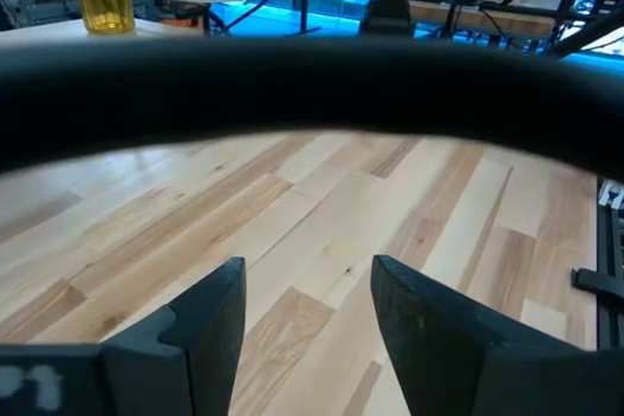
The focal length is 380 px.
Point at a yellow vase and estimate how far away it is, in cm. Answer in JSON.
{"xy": [108, 13], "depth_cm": 46.5}
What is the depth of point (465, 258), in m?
0.380
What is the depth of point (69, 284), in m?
0.338
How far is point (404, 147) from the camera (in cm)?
57.3
